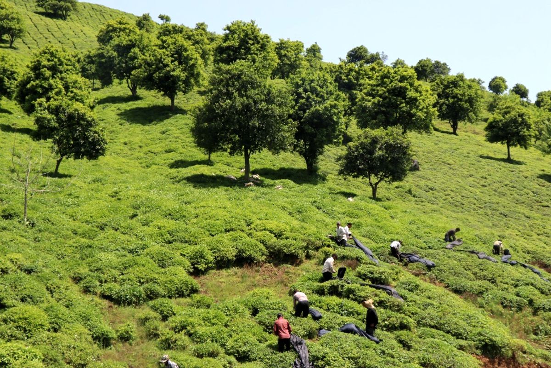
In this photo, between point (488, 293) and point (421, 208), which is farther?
point (421, 208)

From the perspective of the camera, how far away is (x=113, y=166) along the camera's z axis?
148 ft

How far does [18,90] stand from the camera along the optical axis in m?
55.8

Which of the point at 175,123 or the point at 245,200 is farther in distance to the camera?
the point at 175,123

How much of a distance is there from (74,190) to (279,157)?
29105 millimetres

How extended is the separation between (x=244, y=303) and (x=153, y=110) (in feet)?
183

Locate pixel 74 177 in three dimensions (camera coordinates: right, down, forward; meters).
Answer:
(-17.34, -0.54, 34.81)

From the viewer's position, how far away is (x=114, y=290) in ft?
66.8

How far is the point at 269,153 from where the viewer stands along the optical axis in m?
57.4

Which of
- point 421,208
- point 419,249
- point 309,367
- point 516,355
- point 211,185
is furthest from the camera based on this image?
point 421,208

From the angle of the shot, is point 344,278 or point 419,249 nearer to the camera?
point 344,278

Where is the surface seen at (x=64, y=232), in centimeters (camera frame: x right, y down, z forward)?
(-1311, 305, 2511)

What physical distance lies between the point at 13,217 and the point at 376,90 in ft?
184

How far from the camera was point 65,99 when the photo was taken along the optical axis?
4469 centimetres

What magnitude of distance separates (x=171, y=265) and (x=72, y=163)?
85.3 ft

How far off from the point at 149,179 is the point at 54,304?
24402 millimetres

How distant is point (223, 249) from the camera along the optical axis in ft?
84.2

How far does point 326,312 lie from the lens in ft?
68.2

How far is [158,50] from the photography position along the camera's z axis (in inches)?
2594

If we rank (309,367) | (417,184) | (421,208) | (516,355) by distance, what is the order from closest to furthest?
(309,367) < (516,355) < (421,208) < (417,184)

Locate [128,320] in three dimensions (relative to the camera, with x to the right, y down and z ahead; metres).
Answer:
(-6.76, 6.29, 18.58)

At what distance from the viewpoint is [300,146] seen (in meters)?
49.7

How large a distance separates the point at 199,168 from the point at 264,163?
969cm
